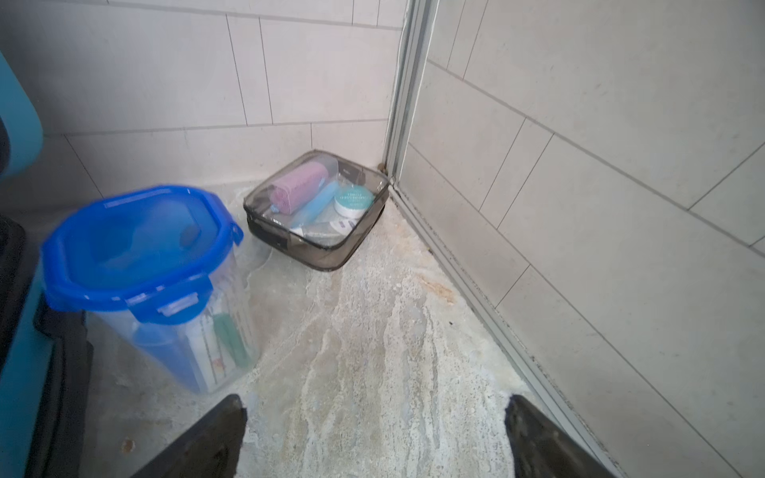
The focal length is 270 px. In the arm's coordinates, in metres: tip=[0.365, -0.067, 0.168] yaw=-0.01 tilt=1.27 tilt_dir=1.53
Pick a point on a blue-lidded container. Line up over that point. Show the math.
Blue-lidded container: at (140, 265)
Where the gripper would land: below the picture
Gap right in the picture ≈ -0.116 m
Gap up in the picture ≈ 0.065 m
Picture right, in the arm's axes = (cos(yaw), sin(yaw)) = (cos(-0.01), sin(-0.01)) = (1.000, -0.010)
Picture up, in the arm's axes = (-sin(yaw), cos(yaw)) = (0.010, 1.000)
Move = gap right × picture right + gap up × picture up = -0.116 × (1.000, -0.010) + 0.065 × (0.010, 1.000) = (-0.115, 0.066) m
New position = tip + move = (0.365, -0.067) + (-0.115, 0.066) = (0.250, -0.001) m
Distance to move = √((-0.115)² + 0.066²) = 0.133 m
Already lined up (within 0.02 m)? 0.133 ≥ 0.02, so no
